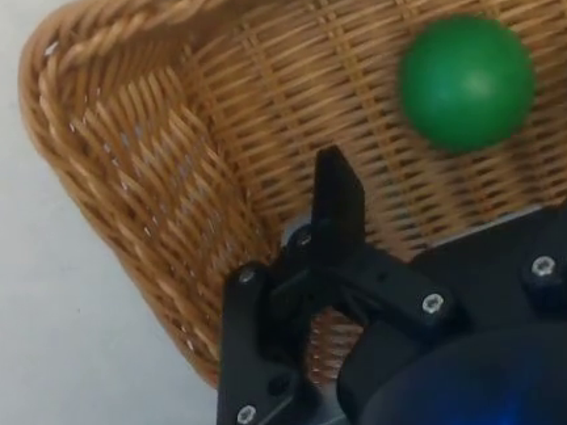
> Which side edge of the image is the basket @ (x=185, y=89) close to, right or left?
left
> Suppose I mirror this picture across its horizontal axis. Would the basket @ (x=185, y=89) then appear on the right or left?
left
